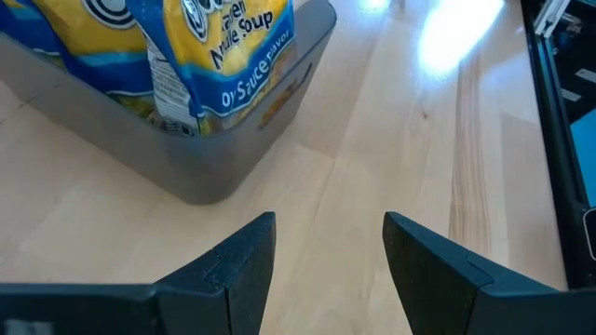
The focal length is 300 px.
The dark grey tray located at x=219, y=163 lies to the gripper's left.
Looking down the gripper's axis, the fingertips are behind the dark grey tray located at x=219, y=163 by 46 millimetres.
